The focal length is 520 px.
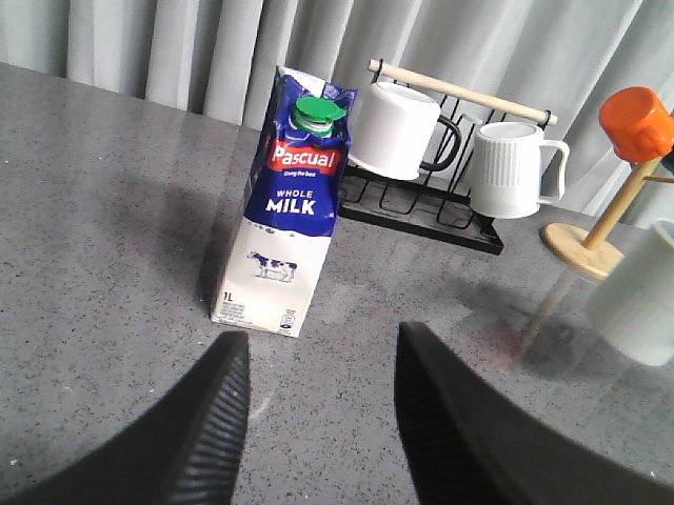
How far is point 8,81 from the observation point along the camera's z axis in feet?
2.140

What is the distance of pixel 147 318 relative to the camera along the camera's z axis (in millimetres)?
401

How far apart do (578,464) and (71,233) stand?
18.53 inches

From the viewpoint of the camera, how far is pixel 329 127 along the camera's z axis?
35.1cm

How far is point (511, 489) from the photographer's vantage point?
0.205 ft

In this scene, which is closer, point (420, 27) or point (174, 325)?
point (174, 325)

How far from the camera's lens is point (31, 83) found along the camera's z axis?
0.666 m

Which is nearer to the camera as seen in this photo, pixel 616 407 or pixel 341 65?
pixel 616 407

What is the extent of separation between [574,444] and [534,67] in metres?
0.800

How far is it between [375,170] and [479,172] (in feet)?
0.447

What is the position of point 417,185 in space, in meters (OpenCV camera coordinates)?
(0.117, -0.064, 0.755)

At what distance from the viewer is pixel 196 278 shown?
456 millimetres

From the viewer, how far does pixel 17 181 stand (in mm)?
493

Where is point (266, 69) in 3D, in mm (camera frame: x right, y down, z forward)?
(-99, -224, 729)

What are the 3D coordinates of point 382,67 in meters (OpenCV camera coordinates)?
(0.052, -0.187, 0.599)

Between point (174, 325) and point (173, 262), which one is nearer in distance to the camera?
point (174, 325)

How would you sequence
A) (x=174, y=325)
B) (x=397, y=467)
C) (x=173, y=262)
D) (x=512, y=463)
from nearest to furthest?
(x=512, y=463) < (x=397, y=467) < (x=174, y=325) < (x=173, y=262)

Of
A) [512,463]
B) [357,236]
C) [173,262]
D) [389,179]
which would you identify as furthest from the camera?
[389,179]

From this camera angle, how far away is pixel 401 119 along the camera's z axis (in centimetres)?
55.7

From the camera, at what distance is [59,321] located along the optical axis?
37.5 cm

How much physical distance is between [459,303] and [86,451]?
38.0 cm

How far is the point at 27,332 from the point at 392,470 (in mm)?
268

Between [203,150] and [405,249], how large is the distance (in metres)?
0.286
